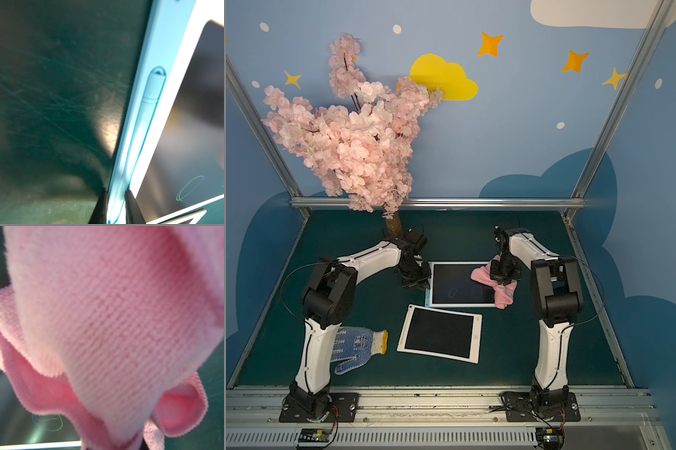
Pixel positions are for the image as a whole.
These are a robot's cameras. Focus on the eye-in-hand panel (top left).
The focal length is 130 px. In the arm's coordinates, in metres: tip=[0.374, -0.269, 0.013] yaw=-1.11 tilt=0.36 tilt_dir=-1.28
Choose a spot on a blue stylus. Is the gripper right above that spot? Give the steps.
Blue stylus: pixel (150, 96)
Going straight down, the gripper lands at: (117, 184)
Offset right in the image: about 0.016 m
Offset up in the image: about 0.067 m
Image right, in the arm's axes = (cos(yaw), sin(yaw)) = (cos(-1.11), sin(-1.11)) = (0.445, -0.896)
Image up, in the arm's axes = (-sin(yaw), cos(yaw)) = (0.896, 0.445)
Move = offset right * image right + offset up * image up = 0.016 * (0.445, -0.896) + 0.067 * (0.896, 0.445) = (0.067, 0.015) m
Goal = tip + move = (0.374, -0.269) + (0.067, 0.015) = (0.441, -0.254) m
Distance to move = sqrt(0.067^2 + 0.015^2) = 0.069 m
Lined up (within 0.02 m)? 0.069 >= 0.02, so no
